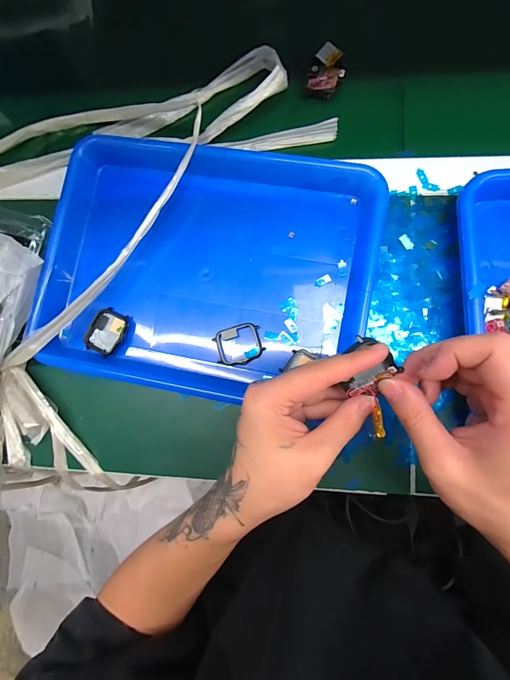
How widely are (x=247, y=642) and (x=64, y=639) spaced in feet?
0.512

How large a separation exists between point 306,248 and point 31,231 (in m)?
0.288

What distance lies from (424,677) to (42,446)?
37.7cm

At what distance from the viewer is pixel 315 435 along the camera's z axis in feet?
0.661

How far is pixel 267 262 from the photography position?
326 mm

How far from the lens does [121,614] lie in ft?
0.862

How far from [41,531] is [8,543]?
6.46 inches

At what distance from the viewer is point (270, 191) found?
1.077 ft

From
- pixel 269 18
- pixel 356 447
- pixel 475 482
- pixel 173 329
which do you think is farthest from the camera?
pixel 269 18

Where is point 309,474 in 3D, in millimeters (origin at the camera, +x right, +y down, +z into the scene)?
(33, 83, 192)

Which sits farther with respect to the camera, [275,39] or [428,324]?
[275,39]

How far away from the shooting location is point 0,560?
1096 mm

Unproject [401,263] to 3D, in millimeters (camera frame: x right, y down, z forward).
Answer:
(150, -78, 319)

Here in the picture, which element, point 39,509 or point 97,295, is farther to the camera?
point 39,509

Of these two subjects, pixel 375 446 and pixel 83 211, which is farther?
pixel 83 211

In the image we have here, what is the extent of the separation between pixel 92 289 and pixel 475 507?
1.140 feet

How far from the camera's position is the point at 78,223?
34.2 centimetres

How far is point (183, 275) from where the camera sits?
33.4 cm

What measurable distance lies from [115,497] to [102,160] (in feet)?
2.811

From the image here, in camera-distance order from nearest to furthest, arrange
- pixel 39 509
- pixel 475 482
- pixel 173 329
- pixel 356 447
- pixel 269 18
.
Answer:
1. pixel 475 482
2. pixel 356 447
3. pixel 173 329
4. pixel 269 18
5. pixel 39 509

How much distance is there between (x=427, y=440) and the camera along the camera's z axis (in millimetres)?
188

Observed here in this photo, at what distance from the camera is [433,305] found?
0.314m

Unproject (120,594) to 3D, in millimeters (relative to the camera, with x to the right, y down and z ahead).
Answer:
(-116, 219, 270)
